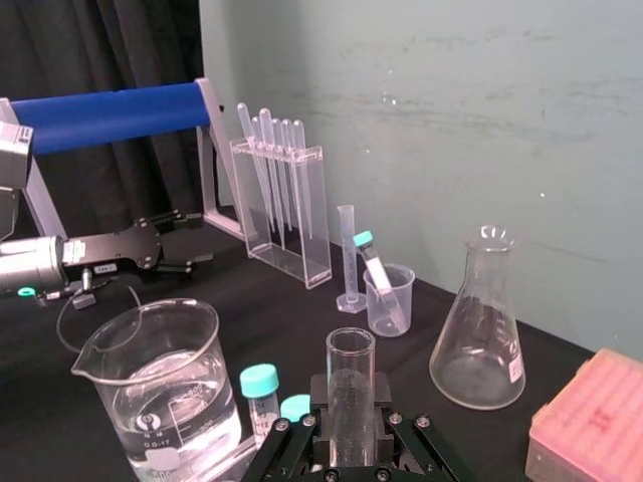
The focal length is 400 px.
Is the distance from the camera to the point at x=287, y=370 greater than the distance to the tube at x=351, y=386?
Answer:
yep
What is the depth value of the point at x=274, y=277 (m)?
Answer:
0.581
depth check: the point at x=470, y=192 vs the point at x=376, y=203, which is farther
Answer:
point at x=376, y=203
